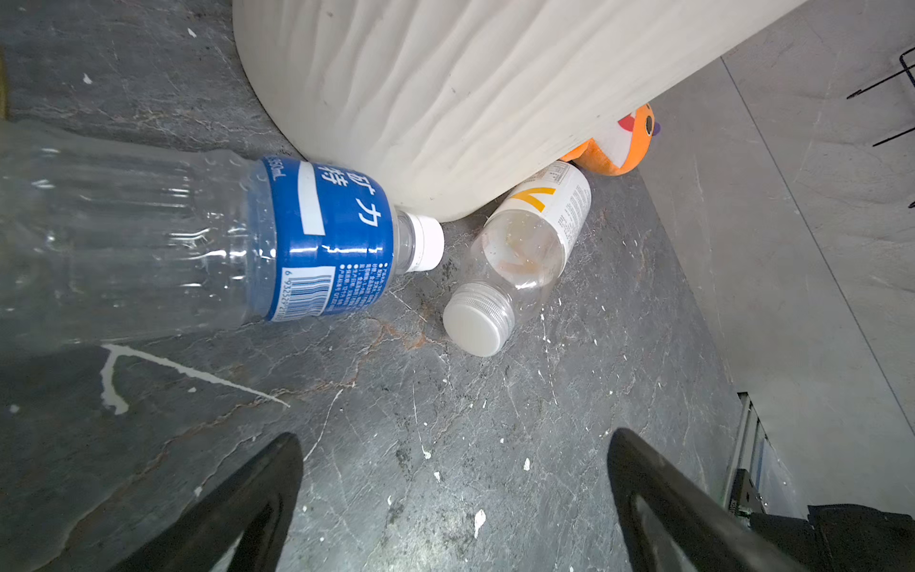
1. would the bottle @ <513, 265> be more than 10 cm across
no
